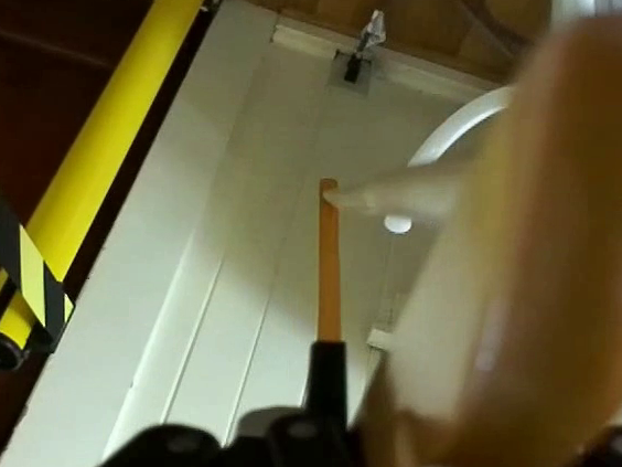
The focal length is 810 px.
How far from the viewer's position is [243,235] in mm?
1230

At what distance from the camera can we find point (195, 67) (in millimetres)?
1469

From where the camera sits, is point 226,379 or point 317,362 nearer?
point 317,362

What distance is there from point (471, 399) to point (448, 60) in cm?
158.0

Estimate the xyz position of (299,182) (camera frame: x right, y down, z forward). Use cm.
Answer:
(-2.1, -8.2, 133.3)

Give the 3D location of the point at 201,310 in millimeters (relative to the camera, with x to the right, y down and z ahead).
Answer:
(-154, 108, 1117)

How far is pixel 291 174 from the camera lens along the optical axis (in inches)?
52.92

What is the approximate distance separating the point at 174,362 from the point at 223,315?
108 millimetres

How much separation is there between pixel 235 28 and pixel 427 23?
35.8cm

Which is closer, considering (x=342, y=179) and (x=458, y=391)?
(x=458, y=391)

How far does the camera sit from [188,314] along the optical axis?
1.11m

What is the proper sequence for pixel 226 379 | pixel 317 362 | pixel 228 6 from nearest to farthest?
pixel 317 362, pixel 226 379, pixel 228 6

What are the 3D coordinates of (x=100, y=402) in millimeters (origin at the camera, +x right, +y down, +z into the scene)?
(-263, 211, 980)

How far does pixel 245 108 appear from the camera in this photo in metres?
1.43

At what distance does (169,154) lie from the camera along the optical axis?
130.5cm

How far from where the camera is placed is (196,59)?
1482 mm

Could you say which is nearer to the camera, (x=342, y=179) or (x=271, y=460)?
(x=271, y=460)

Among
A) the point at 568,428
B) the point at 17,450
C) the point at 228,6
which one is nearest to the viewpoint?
the point at 568,428

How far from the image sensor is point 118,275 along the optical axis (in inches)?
44.05

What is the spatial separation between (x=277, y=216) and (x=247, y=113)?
0.24 metres

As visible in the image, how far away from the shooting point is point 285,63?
1545mm

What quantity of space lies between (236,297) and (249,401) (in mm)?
169
